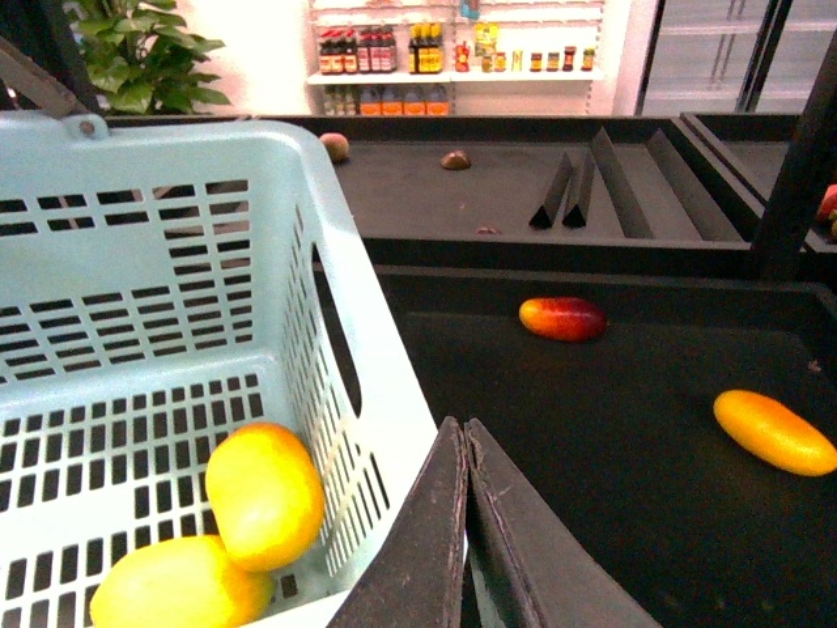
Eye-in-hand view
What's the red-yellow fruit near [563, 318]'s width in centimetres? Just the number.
6.6
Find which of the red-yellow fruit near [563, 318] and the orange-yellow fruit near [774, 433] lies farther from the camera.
red-yellow fruit
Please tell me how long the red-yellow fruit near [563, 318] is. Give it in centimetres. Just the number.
12.2
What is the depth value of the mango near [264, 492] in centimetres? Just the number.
29.4
